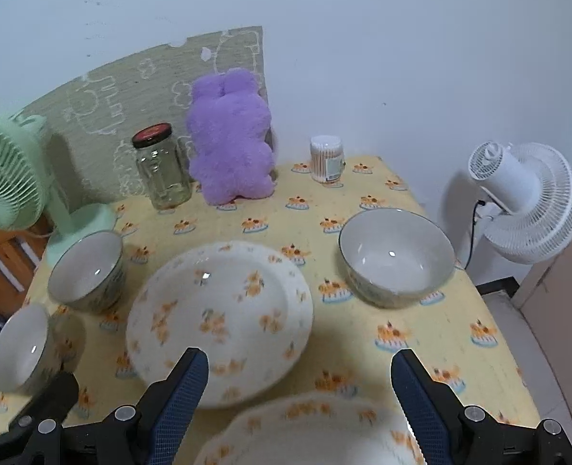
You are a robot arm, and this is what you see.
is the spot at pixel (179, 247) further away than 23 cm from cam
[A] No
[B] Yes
[B]
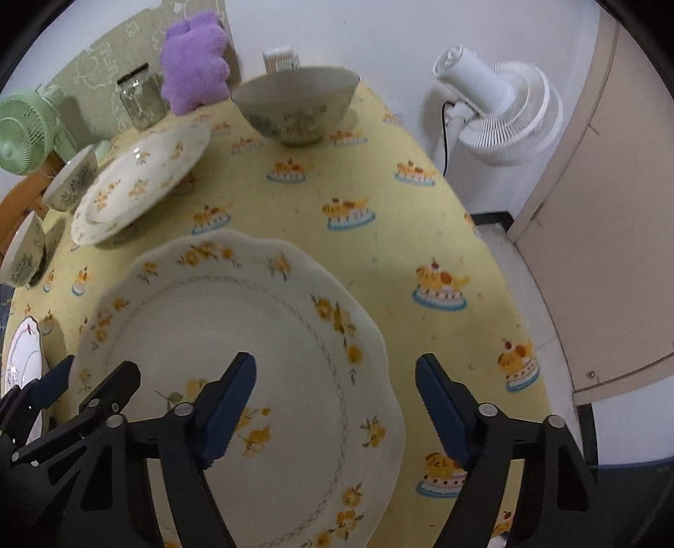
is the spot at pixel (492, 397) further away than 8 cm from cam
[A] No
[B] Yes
[B]
